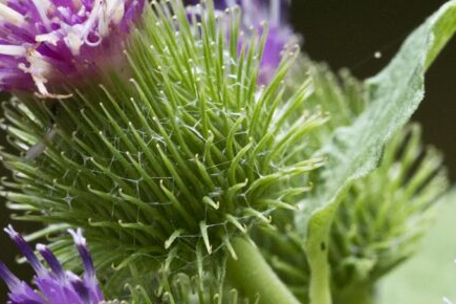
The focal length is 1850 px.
Q1. camera to the leaf located at (x=381, y=118) distance pls
[inches] Round it.
A1. 5

